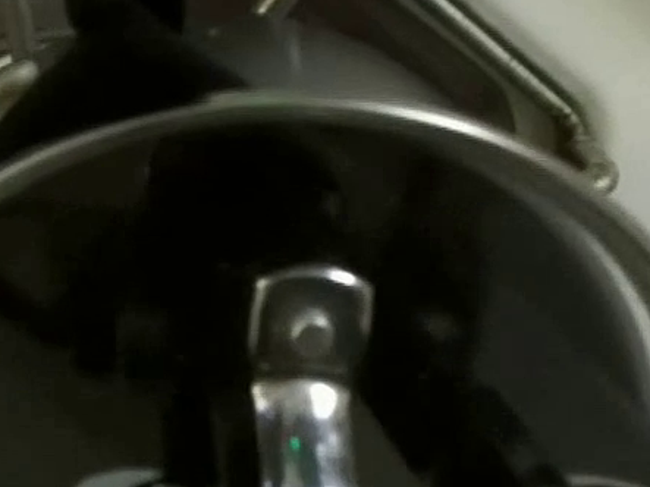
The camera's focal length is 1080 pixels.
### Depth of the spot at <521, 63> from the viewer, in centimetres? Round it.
Approximately 32 centimetres

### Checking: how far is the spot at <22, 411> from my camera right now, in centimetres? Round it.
Approximately 18 centimetres

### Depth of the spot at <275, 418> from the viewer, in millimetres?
Approximately 161 millimetres

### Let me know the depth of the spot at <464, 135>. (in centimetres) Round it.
Approximately 16 centimetres

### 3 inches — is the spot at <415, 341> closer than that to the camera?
No

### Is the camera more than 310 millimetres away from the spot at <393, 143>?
No

